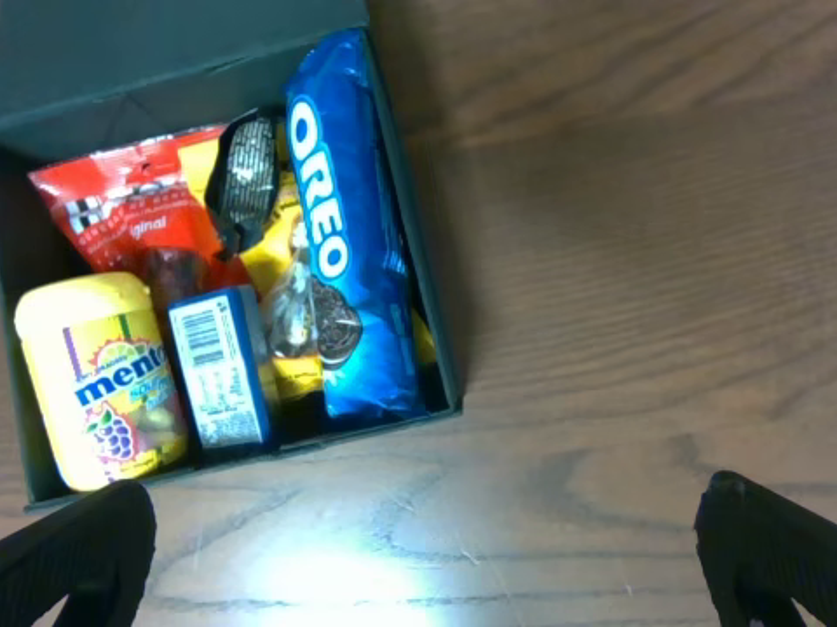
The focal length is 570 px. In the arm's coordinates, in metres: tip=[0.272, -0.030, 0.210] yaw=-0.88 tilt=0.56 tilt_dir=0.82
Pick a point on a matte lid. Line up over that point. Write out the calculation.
Matte lid: at (74, 51)
Going straight down, the gripper lands at: (453, 427)
Gap right in the picture: about -0.180 m
Gap up in the picture: about 0.180 m
Picture right, in the arm's axes = (cos(yaw), sin(yaw)) = (cos(-0.88), sin(-0.88)) = (0.637, -0.771)
Picture up, in the arm's axes = (-sin(yaw), cos(yaw)) = (0.771, 0.637)
Move = gap right * picture right + gap up * picture up = -0.180 * (0.637, -0.771) + 0.180 * (0.771, 0.637) = (0.024, 0.253) m
New position = tip + move = (0.272, -0.030) + (0.024, 0.253) = (0.296, 0.223) m
Distance to move = sqrt(0.024^2 + 0.253^2) = 0.254 m
Already lined up (within 0.02 m)? 0.254 >= 0.02, so no
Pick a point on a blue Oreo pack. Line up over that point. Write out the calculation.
Blue Oreo pack: at (361, 295)
Going straight down, the gripper lands at: (453, 427)
Gap right in the picture: about -0.035 m
Gap up in the picture: about 0.059 m
Picture right, in the arm's axes = (cos(yaw), sin(yaw)) = (cos(-0.88), sin(-0.88)) = (0.637, -0.771)
Picture up, in the arm's axes = (-sin(yaw), cos(yaw)) = (0.771, 0.637)
Move = gap right * picture right + gap up * picture up = -0.035 * (0.637, -0.771) + 0.059 * (0.771, 0.637) = (0.023, 0.065) m
New position = tip + move = (0.272, -0.030) + (0.023, 0.065) = (0.295, 0.035) m
Distance to move = sqrt(0.023^2 + 0.065^2) = 0.069 m
Already lined up (within 0.02 m)? 0.069 >= 0.02, so no
